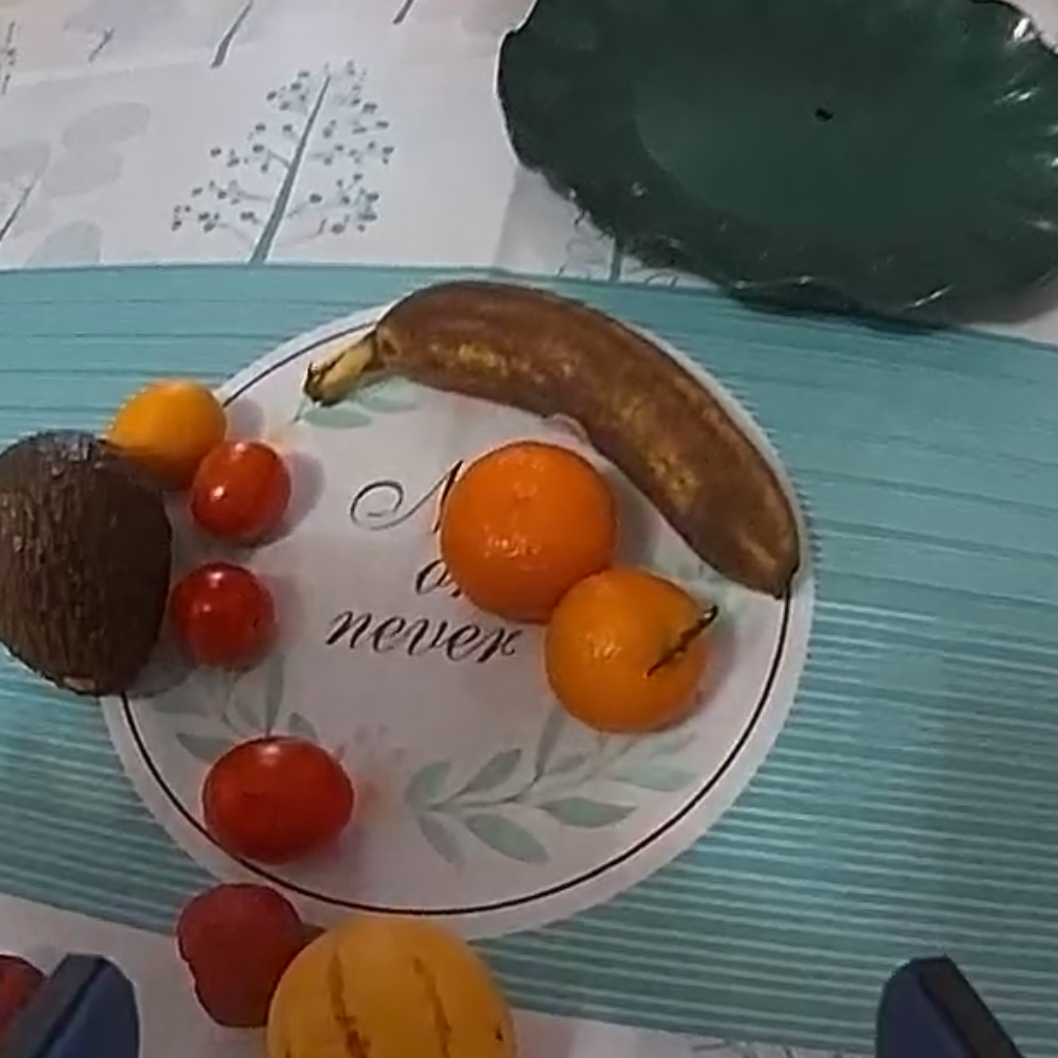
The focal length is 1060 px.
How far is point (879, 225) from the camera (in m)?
0.325
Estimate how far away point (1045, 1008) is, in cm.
23.0
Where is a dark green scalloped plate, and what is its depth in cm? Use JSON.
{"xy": [804, 123], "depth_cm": 34.9}
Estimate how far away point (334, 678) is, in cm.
28.3
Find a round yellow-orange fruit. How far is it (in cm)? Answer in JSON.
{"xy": [391, 1029], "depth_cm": 19.6}
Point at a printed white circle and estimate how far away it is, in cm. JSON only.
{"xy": [497, 811], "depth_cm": 26.5}
